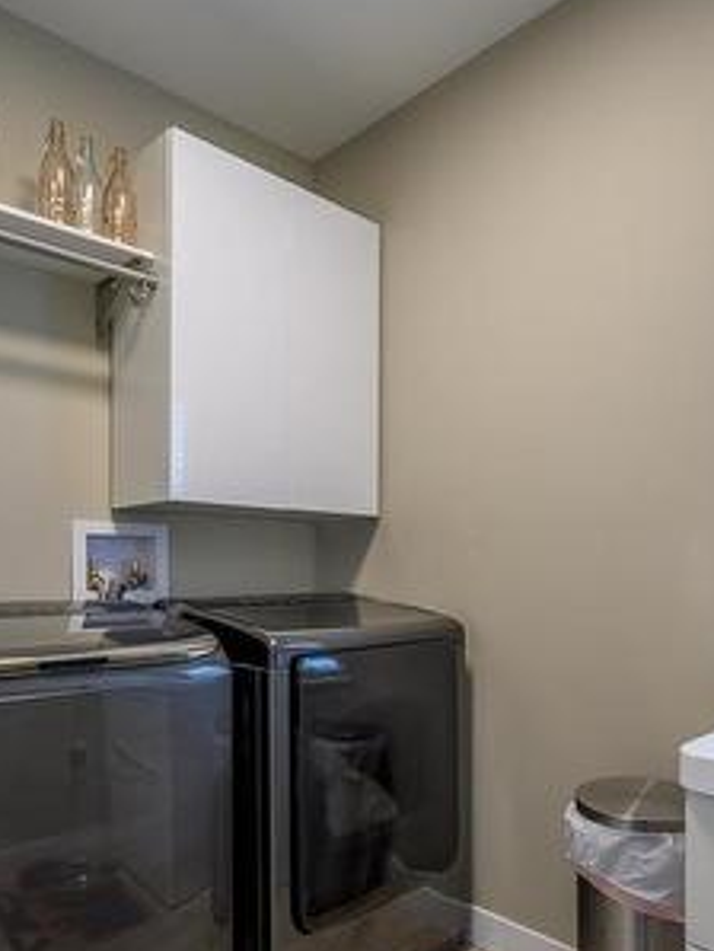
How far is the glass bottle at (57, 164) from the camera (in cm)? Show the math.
Endpoints: (57, 118), (53, 220)
Real size ≈ 25.1 cm
Size in the image = √((57 − 53)² + (220 − 118)²) = 102 px
Focal length ≈ 720 px
Depth = focal length × real size ÷ size in the image = 720 × 25.1 ÷ 102 = 177.2 cm
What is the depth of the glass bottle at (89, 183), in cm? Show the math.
Endpoints: (88, 135), (87, 231)
Real size ≈ 23.8 cm
Size in the image = √((88 − 87)² + (231 − 135)²) = 96 px
Depth = focal length × real size ÷ size in the image = 720 × 23.8 ÷ 96 = 178.5 cm
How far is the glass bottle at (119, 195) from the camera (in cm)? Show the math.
Endpoints: (119, 146), (119, 241)
Real size ≈ 24.4 cm
Size in the image = 241 − 146 = 95 px
Depth = focal length × real size ÷ size in the image = 720 × 24.4 ÷ 95 = 184.9 cm
